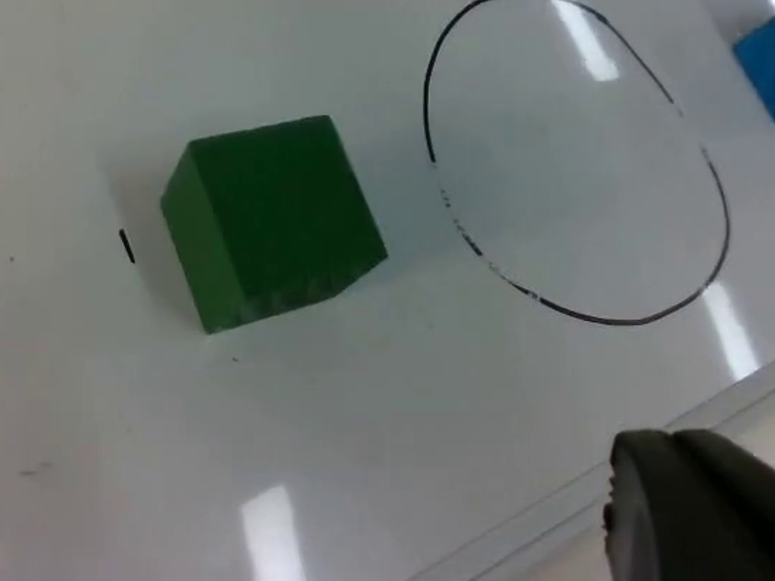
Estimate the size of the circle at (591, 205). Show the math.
Physical size ≈ 15.9 cm
Edge pixels: (467, 6), (661, 317)
Size in pixels = √((661 − 467)² + (317 − 6)²) = 367 px
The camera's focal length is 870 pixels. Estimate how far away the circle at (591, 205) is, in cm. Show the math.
Depth = focal length × physical size / size in pixels = 870 × 15.9 / 367 = 37.7 cm
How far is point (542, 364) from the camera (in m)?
0.338
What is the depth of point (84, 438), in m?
0.271
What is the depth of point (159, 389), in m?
0.284
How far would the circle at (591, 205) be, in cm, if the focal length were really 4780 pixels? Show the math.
Depth = focal length × physical size / size in pixels = 4780 × 15.9 / 367 = 207.1 cm
